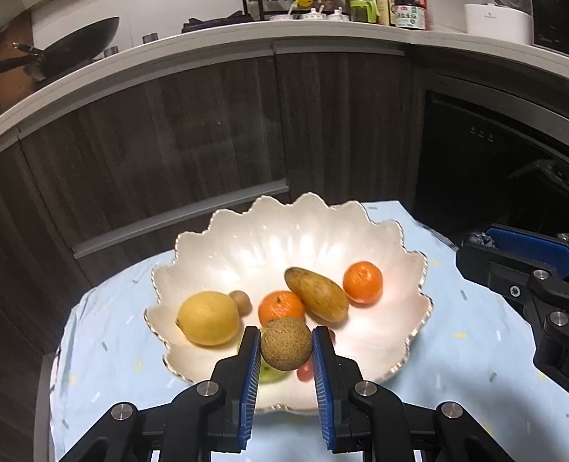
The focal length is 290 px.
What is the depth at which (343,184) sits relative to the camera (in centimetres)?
76.1

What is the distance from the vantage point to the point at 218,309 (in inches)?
9.99

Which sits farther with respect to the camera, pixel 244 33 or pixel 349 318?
pixel 244 33

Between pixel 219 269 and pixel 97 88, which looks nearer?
pixel 219 269

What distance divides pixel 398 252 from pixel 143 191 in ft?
1.760

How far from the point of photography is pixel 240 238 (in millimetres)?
369

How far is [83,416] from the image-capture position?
196mm

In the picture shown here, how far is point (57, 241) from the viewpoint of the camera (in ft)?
1.777

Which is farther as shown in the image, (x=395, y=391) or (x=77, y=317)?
(x=77, y=317)

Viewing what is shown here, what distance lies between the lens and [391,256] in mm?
305

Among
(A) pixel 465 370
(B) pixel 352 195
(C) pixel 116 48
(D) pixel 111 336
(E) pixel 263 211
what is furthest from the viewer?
(B) pixel 352 195

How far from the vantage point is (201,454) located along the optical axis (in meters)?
0.049

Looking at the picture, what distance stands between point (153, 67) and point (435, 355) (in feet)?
2.103

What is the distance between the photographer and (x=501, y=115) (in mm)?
441

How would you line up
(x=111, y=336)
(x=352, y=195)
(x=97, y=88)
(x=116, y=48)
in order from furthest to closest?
(x=352, y=195) > (x=116, y=48) > (x=97, y=88) > (x=111, y=336)

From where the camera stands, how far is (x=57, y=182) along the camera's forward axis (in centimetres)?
48.1

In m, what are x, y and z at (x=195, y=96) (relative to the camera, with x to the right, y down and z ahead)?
(-0.179, -0.279, 0.519)

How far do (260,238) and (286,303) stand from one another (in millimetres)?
128

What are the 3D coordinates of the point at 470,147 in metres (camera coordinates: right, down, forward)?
(0.439, -0.212, 0.558)

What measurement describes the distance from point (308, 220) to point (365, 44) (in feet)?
1.648

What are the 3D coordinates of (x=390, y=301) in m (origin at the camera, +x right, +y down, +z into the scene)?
(0.114, 0.073, 0.283)

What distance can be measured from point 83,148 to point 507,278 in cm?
67.2

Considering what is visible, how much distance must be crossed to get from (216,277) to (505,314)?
35.7 cm
